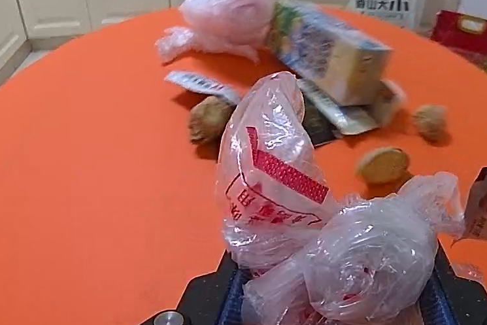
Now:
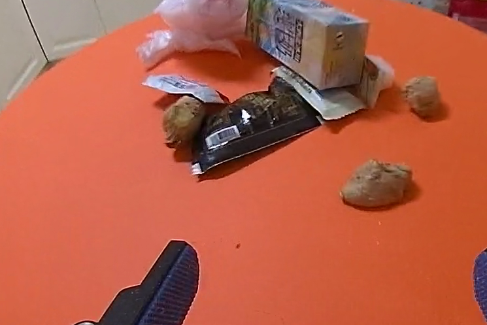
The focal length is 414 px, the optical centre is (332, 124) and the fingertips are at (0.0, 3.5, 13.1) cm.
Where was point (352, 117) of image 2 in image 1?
[367, 135]
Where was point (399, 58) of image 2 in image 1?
[409, 84]
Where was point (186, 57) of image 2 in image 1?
[203, 57]
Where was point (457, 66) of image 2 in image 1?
[460, 97]
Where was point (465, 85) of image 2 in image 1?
[466, 116]
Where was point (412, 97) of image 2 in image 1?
[423, 122]
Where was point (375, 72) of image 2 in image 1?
[390, 95]
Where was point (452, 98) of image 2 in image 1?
[454, 126]
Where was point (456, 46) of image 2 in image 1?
[460, 79]
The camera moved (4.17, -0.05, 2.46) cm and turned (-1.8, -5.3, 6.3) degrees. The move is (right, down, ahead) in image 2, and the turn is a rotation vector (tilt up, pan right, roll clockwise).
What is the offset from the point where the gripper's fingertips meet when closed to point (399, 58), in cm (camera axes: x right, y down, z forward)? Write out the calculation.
Same point in image 1: (409, 84)
Lens distortion: small
With the camera's turn undone = (409, 84) rotated by (1.8, 5.3, -6.3) degrees = (444, 59)
Disparity in x = 444 − 399 = 45 px
Pixels from centre = 444 − 332 = 112 px
Depth = (focal length × move right − pixels from centre × move ahead) ÷ disparity = (414 × 4.17 − 112 × 2.46) ÷ 45 = (1726.38 − 275.52) ÷ 45 = 1450.86 ÷ 45 = 32.2 cm
Right of the camera = (x − centre x) × depth ÷ focal length = (399 − 332) × 32.2 ÷ 414 = 5.2 cm
Down from the camera = (y − centre y) × depth ÷ focal length = (58 − 124) × 32.2 ÷ 414 = -5.1 cm
From the fingertips = (right, down, depth) − fingertips = (5.2, -5.1, 32.2) − (0.0, 3.5, 13.1) = (5.2, -8.6, 19.1) cm
Between the fingers? no
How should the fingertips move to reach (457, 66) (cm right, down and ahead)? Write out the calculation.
Same point in image 1: (460, 97)
Lens distortion: small
With the camera's turn undone = (460, 97) rotated by (1.8, 5.3, -6.3) degrees = (499, 66)
Disparity in x = 499 − 457 = 42 px
Pixels from centre = 499 − 332 = 167 px
Depth = (focal length × move right − pixels from centre × move ahead) ÷ disparity = (414 × 4.17 − 167 × 2.46) ÷ 42 = (1726.38 − 410.82) ÷ 42 = 1315.56 ÷ 42 = 31.3 cm
Right of the camera ≈ 9.9 cm
Down from the camera ≈ -4.6 cm
From the fingertips = (right, down, depth) − fingertips = (9.9, -4.6, 31.3) − (0.0, 3.5, 13.1) = (9.9, -8.1, 18.2) cm
Between the fingers? no
